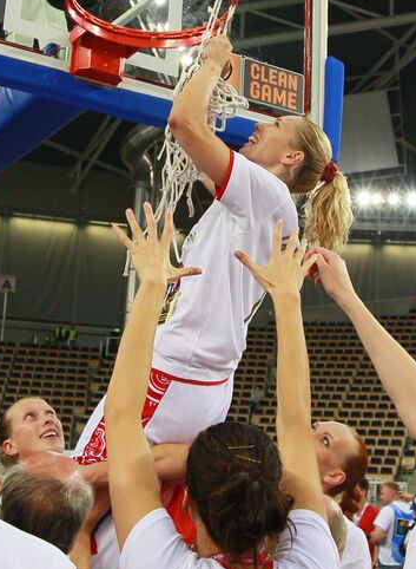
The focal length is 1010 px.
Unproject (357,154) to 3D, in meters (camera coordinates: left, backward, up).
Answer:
(-3.59, -24.22, 3.13)

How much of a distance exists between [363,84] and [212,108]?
759 inches

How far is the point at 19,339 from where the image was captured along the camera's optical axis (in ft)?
91.6

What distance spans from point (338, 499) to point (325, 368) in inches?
868

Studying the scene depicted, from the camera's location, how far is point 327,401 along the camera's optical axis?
82.6 feet

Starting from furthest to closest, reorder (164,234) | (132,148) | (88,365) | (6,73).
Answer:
(88,365), (132,148), (6,73), (164,234)

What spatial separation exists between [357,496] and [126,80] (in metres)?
2.42

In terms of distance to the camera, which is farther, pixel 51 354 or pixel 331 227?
pixel 51 354

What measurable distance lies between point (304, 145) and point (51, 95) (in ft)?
6.15

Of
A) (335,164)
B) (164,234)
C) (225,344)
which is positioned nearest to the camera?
(164,234)

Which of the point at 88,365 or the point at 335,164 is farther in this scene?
the point at 88,365

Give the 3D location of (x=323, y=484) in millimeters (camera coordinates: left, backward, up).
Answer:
(-453, -4001, -781)

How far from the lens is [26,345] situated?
87.8 feet

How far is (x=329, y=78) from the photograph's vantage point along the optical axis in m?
6.06

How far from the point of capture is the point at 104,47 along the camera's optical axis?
5.07m

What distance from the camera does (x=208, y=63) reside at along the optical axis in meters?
3.18

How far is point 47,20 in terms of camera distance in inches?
205

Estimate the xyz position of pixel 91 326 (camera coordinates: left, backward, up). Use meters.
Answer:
(3.27, -28.47, -1.16)

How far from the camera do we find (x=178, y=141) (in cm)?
324

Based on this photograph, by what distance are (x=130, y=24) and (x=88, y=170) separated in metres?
23.0

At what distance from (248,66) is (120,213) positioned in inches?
938

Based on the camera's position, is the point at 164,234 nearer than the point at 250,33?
Yes

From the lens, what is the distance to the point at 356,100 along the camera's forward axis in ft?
75.7
